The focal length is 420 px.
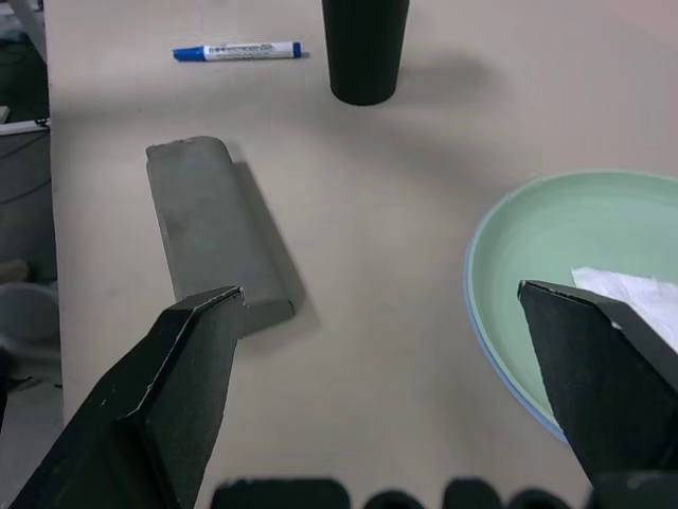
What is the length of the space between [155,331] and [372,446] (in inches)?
6.52

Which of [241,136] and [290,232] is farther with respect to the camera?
[241,136]

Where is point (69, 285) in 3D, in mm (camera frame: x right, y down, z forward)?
(-183, 21, 287)

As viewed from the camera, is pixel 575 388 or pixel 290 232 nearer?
pixel 575 388

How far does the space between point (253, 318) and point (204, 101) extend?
24.8cm

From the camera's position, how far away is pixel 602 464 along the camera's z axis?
0.073 m

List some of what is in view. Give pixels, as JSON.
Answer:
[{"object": "cup", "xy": [366, 48]}]

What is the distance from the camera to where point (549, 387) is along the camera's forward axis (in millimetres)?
90

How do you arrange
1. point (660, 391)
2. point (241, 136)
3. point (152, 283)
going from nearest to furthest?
point (660, 391) < point (152, 283) < point (241, 136)

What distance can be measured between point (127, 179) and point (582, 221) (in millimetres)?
344

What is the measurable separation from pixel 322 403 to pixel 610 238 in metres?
0.209

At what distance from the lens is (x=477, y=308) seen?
8.97 inches

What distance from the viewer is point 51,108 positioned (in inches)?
16.00

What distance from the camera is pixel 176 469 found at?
0.218 ft

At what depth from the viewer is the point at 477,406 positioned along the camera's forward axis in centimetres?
21.6

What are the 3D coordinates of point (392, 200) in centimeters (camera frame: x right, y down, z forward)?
(4.3, -4.0, 30.9)

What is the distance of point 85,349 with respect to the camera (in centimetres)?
25.6

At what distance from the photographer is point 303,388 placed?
0.229 meters
